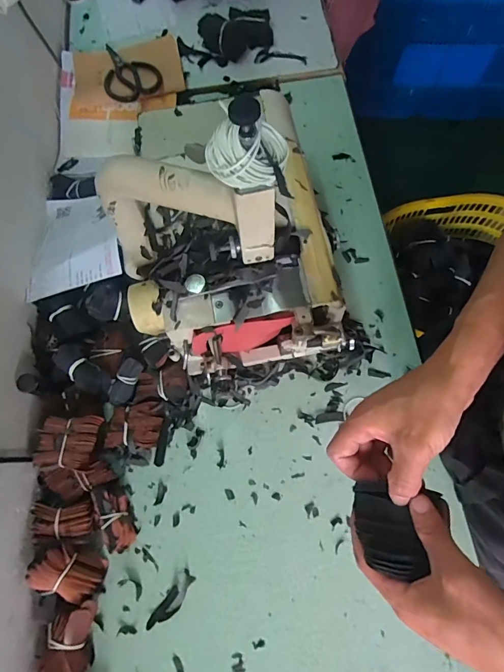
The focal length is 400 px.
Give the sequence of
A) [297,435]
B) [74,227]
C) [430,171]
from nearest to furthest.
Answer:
1. [297,435]
2. [74,227]
3. [430,171]

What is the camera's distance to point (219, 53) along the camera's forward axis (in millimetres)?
764

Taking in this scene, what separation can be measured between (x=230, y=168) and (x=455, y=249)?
3.671ft

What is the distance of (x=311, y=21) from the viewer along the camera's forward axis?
2.543 ft

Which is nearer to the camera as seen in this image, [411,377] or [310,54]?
[411,377]

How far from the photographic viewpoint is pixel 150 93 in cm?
72.7

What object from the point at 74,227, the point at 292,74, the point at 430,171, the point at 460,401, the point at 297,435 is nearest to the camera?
the point at 460,401

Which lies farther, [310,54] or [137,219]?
[310,54]

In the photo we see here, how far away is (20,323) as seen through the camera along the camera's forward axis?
54.0cm

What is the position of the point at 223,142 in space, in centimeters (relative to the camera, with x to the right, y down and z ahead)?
(-2.2, -14.9, 30.8)

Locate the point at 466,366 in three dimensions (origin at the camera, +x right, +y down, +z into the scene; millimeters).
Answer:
(164, 24, 304)

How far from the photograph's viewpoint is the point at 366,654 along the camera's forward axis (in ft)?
1.53

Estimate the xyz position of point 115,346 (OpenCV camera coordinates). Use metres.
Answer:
(-0.198, 0.015, 0.577)

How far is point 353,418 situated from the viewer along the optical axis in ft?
1.11

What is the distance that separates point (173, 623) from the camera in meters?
0.48

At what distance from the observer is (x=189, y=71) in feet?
2.49

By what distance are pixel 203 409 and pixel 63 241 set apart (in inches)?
12.76

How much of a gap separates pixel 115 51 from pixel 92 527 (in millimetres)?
828

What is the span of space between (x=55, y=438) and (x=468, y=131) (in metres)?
1.85

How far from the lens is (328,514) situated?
51.9 centimetres

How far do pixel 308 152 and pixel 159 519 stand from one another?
0.63 metres

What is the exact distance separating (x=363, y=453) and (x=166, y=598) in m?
0.33
